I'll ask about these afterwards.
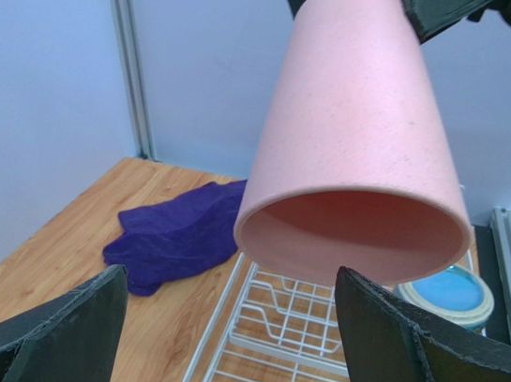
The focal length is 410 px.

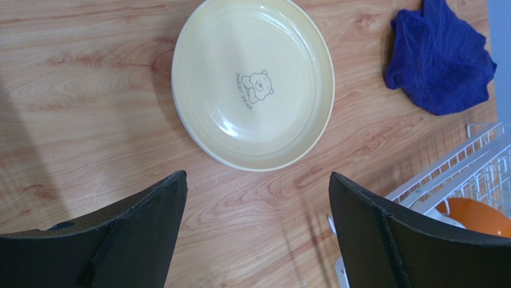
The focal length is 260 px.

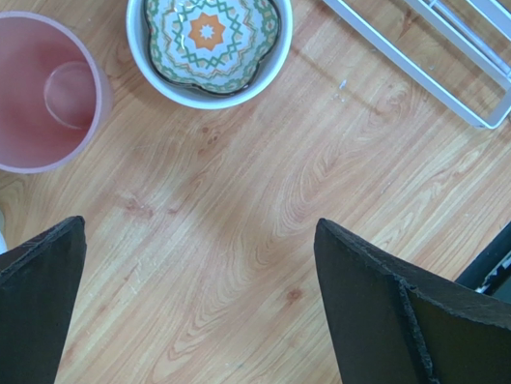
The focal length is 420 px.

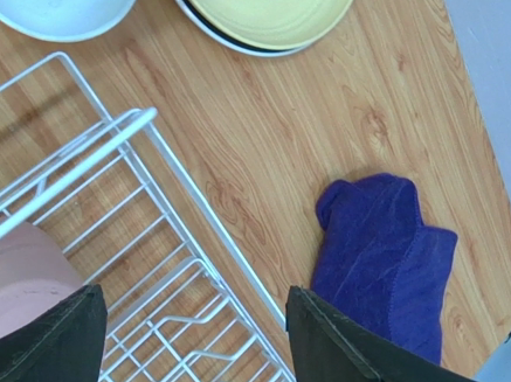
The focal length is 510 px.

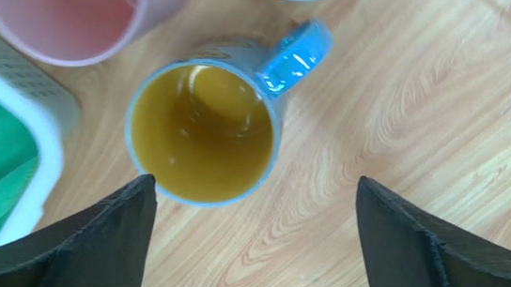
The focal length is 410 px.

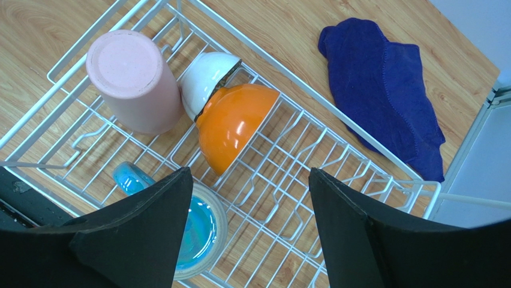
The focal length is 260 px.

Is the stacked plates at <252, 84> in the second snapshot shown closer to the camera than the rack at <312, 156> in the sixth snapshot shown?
yes

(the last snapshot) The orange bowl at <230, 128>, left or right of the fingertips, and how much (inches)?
left: 0.8 in

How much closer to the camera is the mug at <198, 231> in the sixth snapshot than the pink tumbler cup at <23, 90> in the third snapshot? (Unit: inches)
3.6 in

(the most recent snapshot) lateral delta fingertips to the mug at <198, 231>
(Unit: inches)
left: 1.8 in

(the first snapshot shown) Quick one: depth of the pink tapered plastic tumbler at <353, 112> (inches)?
roughly 5.5 in

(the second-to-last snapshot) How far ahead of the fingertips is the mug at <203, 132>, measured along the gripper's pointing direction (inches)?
roughly 5.1 in

